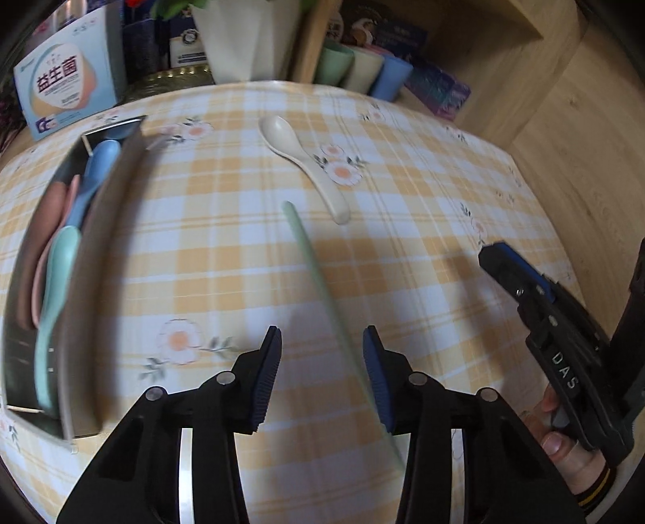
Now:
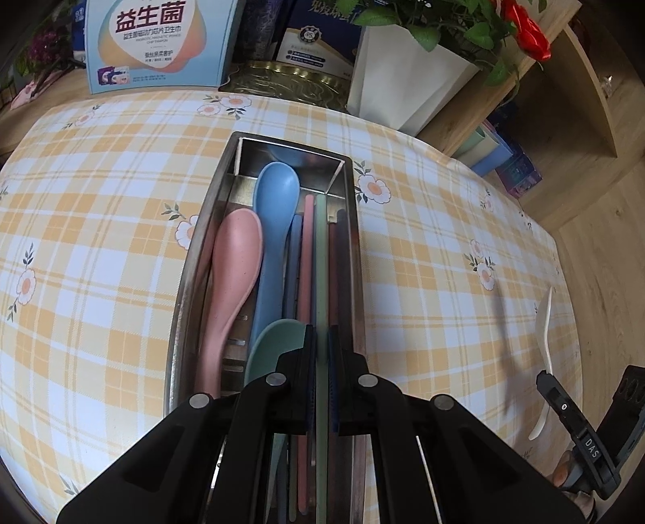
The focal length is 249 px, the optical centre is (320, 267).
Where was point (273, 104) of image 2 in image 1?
[141, 103]
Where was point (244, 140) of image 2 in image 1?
[87, 135]
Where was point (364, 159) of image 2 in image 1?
[197, 114]
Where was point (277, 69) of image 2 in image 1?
[169, 75]
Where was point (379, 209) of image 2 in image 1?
[192, 144]
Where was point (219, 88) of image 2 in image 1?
[114, 107]
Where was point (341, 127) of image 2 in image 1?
[188, 98]
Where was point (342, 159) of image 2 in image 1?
[139, 118]
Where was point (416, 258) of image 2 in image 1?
[219, 170]
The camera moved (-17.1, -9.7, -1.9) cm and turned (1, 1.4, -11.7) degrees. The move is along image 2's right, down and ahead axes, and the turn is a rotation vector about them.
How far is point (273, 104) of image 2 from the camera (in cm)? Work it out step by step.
Same point in image 1: (141, 103)
Lens distortion: too large to triangulate
Estimated depth ≈ 26.1 cm
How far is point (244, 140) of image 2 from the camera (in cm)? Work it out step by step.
Same point in image 1: (87, 135)
Lens distortion: too large to triangulate
Estimated depth ≈ 16.4 cm
